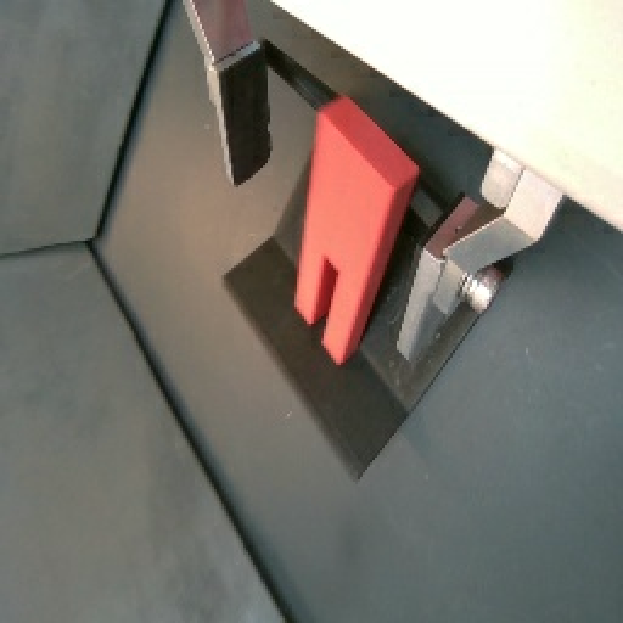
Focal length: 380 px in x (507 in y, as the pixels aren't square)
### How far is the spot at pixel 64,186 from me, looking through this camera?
35 centimeters.

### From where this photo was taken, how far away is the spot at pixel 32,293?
36 centimeters.

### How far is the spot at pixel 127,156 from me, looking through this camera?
34 centimeters.

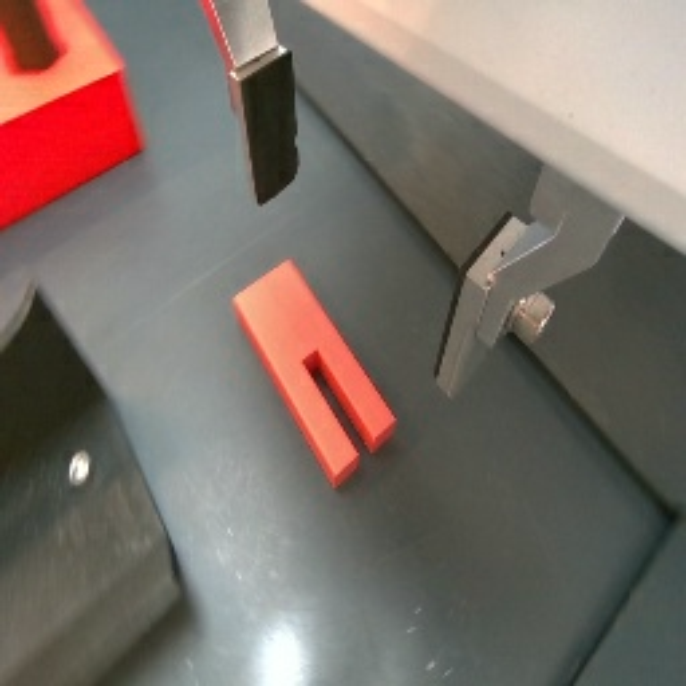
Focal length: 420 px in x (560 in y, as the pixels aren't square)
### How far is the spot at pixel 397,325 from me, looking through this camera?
26 centimeters.

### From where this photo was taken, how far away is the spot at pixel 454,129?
27 centimeters.

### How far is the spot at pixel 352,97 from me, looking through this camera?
32 centimeters.

